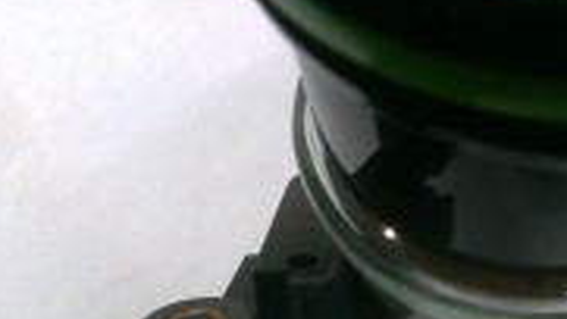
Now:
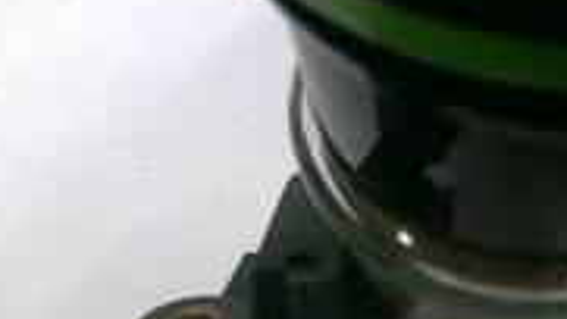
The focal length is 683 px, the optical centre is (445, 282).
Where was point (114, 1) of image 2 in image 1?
out of view
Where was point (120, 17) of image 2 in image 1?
out of view
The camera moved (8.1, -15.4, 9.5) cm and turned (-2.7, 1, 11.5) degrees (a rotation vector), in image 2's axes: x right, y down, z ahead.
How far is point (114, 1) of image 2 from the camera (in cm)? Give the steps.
Match in image 1: out of view, so can't triangulate
Estimated depth ≈ 16.4 cm
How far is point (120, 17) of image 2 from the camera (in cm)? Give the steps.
Match in image 1: out of view, so can't triangulate
Estimated depth ≈ 16.3 cm
